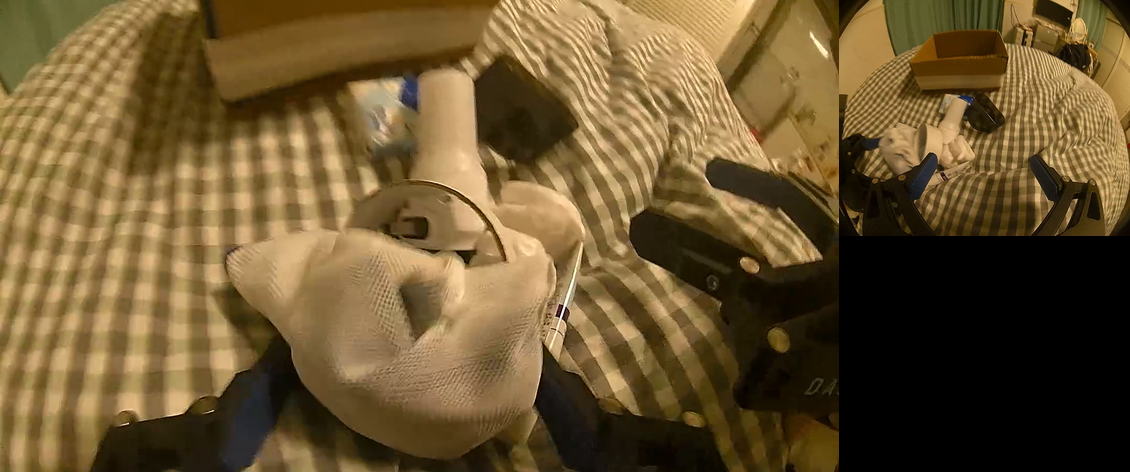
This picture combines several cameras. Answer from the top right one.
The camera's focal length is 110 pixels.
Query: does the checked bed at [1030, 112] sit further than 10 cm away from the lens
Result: yes
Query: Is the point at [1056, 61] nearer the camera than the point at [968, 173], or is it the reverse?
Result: the point at [968, 173]
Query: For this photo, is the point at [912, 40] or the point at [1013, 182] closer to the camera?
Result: the point at [1013, 182]
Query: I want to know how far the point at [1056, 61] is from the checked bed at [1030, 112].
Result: 37.2 cm
